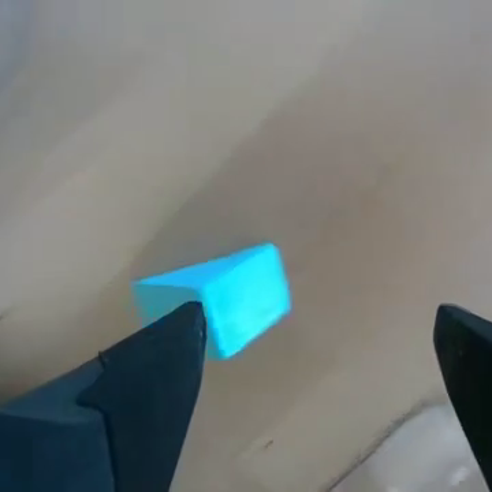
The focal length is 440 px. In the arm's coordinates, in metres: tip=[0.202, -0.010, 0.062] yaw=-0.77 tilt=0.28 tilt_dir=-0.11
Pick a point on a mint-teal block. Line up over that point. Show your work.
Mint-teal block: pixel (238, 284)
Going straight down, the gripper lands at: (271, 276)
Offset right in the picture ~ -0.013 m
Offset up in the picture ~ -0.001 m
Picture right, in the arm's axes = (cos(yaw), sin(yaw)) = (cos(-0.77), sin(-0.77)) = (0.718, -0.696)
Picture up, in the arm's axes = (-sin(yaw), cos(yaw)) = (0.696, 0.718)
Move = offset right * picture right + offset up * picture up = -0.013 * (0.718, -0.696) + (-0.001) * (0.696, 0.718) = (-0.010, 0.008) m
New position = tip + move = (0.202, -0.010) + (-0.010, 0.008) = (0.192, -0.002) m
Length of the move = sqrt((-0.010)**2 + 0.008**2) = 0.013 m
Lined up before moving (within 0.02 m)? 0.013 < 0.02, so yes
